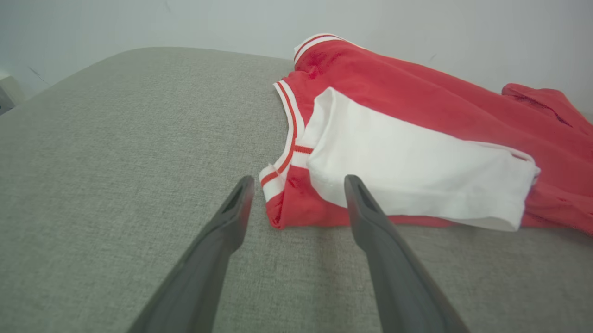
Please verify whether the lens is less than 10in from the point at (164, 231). Yep
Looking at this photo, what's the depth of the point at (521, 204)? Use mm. About 125mm
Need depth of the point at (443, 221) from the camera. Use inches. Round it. About 6in
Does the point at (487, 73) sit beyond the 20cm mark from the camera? Yep
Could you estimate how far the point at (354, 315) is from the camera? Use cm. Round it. About 11cm
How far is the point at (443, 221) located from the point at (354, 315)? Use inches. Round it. About 3in
